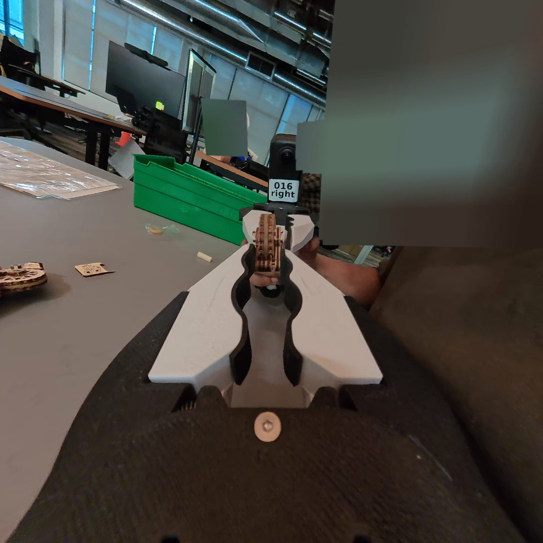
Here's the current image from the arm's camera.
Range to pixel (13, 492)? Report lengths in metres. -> 0.111 m.
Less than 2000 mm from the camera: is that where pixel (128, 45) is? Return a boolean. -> False
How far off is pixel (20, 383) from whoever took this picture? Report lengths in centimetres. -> 14.9 cm.
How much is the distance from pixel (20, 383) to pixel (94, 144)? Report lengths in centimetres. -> 323.1 cm.
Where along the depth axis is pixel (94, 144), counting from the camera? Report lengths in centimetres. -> 245.4 cm.
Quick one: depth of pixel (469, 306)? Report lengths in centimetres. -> 18.0 cm.
